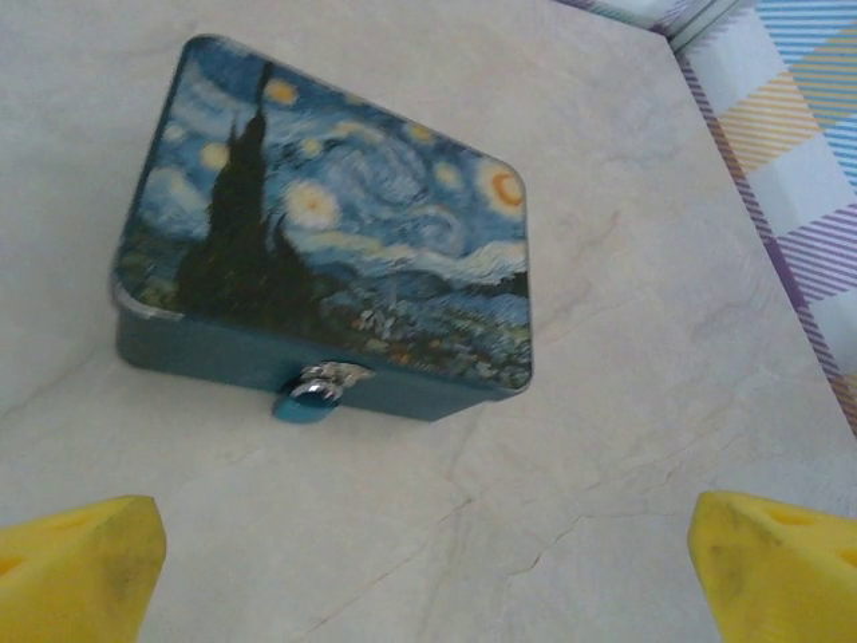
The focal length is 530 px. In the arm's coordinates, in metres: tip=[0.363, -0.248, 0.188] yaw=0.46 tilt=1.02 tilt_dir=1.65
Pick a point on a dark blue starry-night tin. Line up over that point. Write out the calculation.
Dark blue starry-night tin: at (335, 228)
Where the gripper would land: (225, 557)
Gap right in the image ≈ 0.008 m
Gap up in the image ≈ 0.120 m
Image right, in the arm's axes = (cos(yaw), sin(yaw)) = (cos(0.46), sin(0.46)) = (0.896, 0.444)
Image up, in the arm's axes = (-sin(yaw), cos(yaw)) = (-0.444, 0.896)
Move = gap right × image right + gap up × image up = 0.008 × (0.896, 0.444) + 0.120 × (-0.444, 0.896) = (-0.046, 0.111) m
Target = tip + move = (0.363, -0.248) + (-0.046, 0.111) = (0.317, -0.137) m
Length of the move = √((-0.046)² + 0.111²) = 0.120 m
Lined up already (within 0.02 m)? 0.120 ≥ 0.02, so no
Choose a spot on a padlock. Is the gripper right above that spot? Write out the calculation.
Padlock: at (311, 395)
Where the gripper would land: (225, 557)
Gap right in the image ≈ 0.021 m
Gap up in the image ≈ 0.065 m
Image right, in the arm's axes = (cos(yaw), sin(yaw)) = (cos(0.46), sin(0.46)) = (0.896, 0.444)
Image up, in the arm's axes = (-sin(yaw), cos(yaw)) = (-0.444, 0.896)
Move = gap right × image right + gap up × image up = 0.021 × (0.896, 0.444) + 0.065 × (-0.444, 0.896) = (-0.010, 0.068) m
Target = tip + move = (0.363, -0.248) + (-0.010, 0.068) = (0.353, -0.180) m
Length of the move = √((-0.010)² + 0.068²) = 0.069 m
Lined up (within 0.02 m)? 0.069 ≥ 0.02, so no
